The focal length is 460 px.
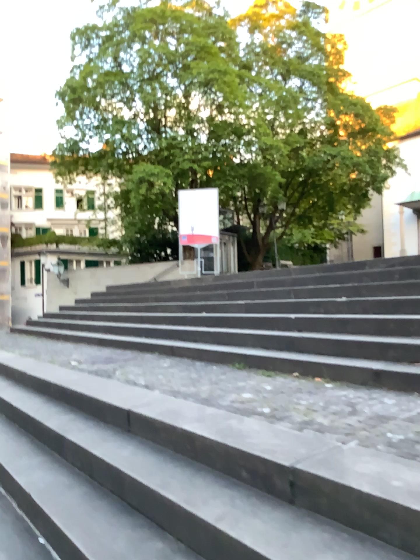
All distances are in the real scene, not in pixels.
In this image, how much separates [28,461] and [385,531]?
1.98 metres

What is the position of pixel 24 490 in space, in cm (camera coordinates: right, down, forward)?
(-97, 113, 241)

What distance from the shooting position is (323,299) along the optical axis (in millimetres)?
4715

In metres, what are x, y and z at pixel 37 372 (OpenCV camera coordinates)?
(-1.53, 0.87, 4.12)

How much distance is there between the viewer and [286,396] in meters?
2.94

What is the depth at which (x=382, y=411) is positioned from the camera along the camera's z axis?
2.53m

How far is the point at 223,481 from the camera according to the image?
6.64 ft

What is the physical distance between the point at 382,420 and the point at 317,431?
420 millimetres

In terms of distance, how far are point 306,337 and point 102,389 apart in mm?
1915

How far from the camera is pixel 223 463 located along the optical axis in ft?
6.83

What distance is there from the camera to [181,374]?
3.61 meters

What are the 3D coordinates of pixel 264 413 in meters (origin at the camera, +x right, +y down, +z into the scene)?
(0.29, 0.72, 2.38)

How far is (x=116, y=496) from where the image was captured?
91.1 inches

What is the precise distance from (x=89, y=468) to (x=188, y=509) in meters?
0.89

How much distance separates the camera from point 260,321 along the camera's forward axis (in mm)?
4949

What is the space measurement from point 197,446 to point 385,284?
286 cm

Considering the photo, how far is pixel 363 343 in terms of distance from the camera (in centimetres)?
369
